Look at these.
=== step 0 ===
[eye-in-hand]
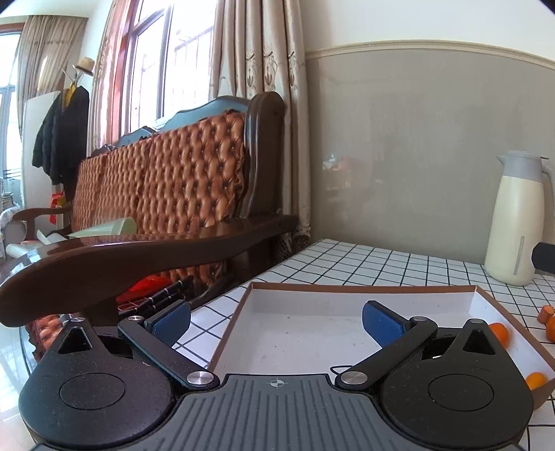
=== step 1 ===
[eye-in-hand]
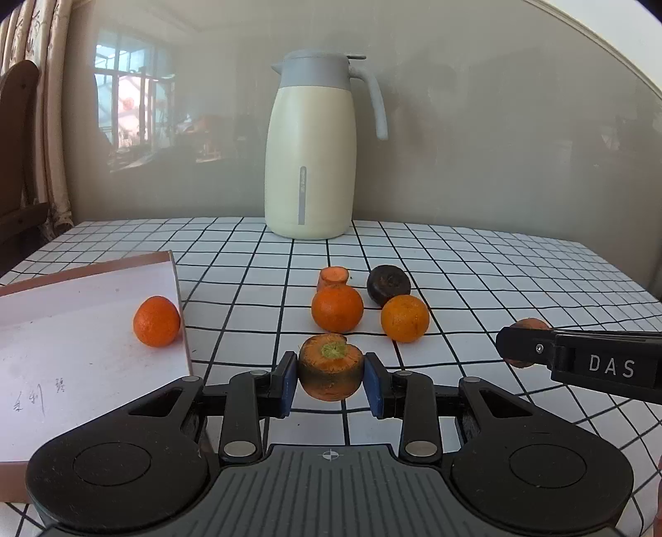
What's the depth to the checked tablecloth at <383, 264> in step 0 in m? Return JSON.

{"value_m": 0.511}

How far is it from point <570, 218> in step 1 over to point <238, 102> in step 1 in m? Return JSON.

{"value_m": 0.754}

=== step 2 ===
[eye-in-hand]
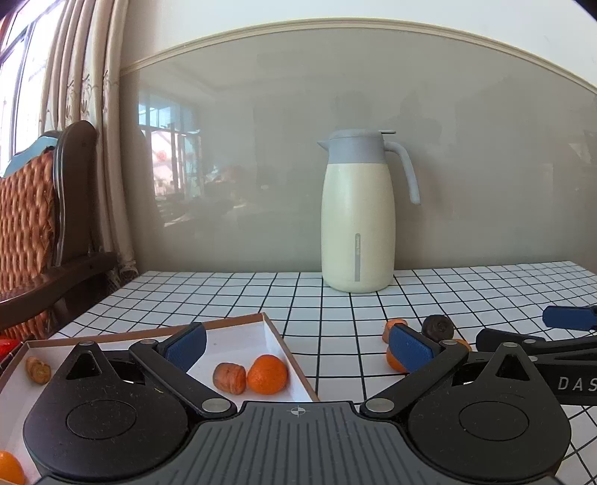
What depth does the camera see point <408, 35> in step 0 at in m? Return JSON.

{"value_m": 0.503}

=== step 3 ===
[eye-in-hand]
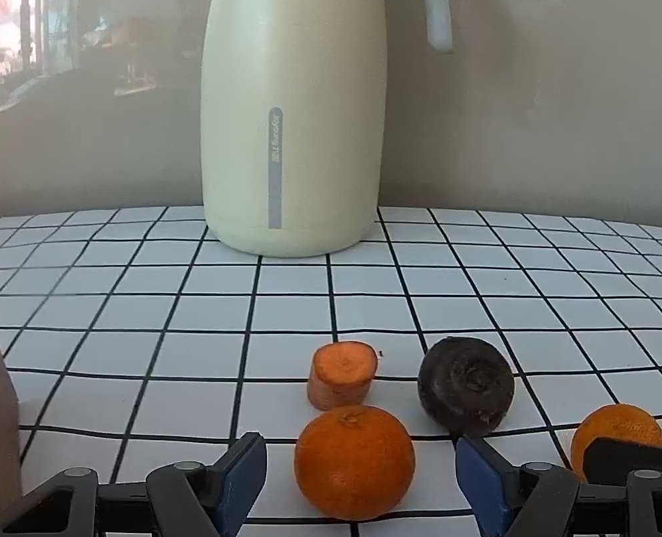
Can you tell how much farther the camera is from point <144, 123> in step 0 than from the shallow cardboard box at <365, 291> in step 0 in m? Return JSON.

{"value_m": 1.188}

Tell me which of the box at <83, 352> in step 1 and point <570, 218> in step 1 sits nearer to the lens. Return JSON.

{"value": "box at <83, 352> in step 1"}

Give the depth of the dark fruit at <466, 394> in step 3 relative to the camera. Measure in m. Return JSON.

{"value_m": 0.189}

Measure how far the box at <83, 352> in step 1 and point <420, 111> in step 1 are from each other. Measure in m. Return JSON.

{"value_m": 0.581}

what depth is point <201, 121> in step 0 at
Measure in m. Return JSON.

{"value_m": 0.754}

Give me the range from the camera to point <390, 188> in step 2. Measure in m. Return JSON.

{"value_m": 0.438}

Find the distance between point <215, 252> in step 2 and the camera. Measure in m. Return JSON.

{"value_m": 0.616}

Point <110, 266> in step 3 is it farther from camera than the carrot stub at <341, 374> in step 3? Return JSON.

{"value": true}

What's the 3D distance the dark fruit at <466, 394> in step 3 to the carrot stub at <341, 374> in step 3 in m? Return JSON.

{"value_m": 0.051}

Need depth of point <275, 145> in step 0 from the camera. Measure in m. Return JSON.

{"value_m": 0.669}

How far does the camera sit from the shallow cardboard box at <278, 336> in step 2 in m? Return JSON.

{"value_m": 0.274}

